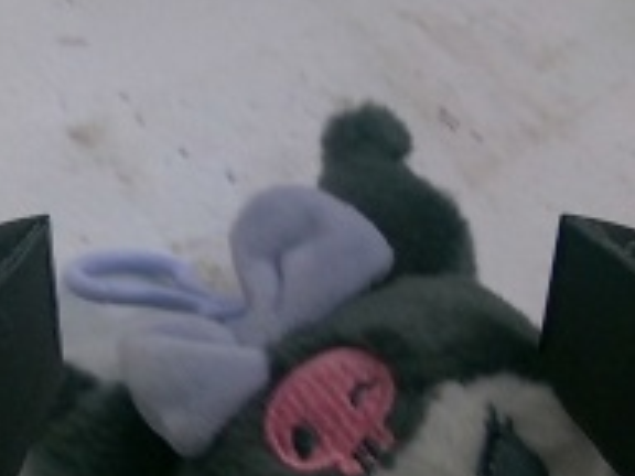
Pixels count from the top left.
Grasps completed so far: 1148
(1) How far off is the plush toy near (398, 467) from whoever took this picture in millimetres? Roughly is fine.
Solution: Around 99 mm.
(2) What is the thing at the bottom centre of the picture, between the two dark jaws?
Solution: a plush toy
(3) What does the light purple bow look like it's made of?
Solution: soft plush fabric
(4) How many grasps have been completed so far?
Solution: So far, 1148 grasps have been completed.
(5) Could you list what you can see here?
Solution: A dark plush toy with a lavender bow, a loop and a pink skull patch, a pale marked surface, and two black gripper jaws.
